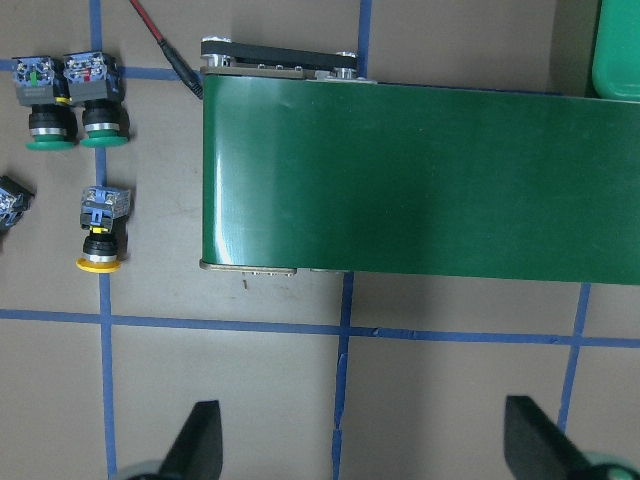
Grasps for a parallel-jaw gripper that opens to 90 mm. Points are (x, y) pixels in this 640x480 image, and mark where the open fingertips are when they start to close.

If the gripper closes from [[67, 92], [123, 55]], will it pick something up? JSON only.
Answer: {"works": false, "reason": "blocked"}

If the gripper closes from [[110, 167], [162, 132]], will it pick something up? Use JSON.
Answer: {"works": false, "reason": "slips"}

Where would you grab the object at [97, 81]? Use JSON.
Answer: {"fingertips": [[99, 49], [116, 152]]}

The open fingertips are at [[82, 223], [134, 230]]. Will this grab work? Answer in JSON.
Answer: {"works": true}

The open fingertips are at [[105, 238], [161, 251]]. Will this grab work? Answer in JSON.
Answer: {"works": false, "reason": "finger_hits_object"}

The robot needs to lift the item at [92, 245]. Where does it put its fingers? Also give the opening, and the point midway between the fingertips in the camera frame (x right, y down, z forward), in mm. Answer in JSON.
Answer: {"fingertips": [[72, 228], [146, 225]], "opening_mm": 70, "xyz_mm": [-203, -14, 441]}

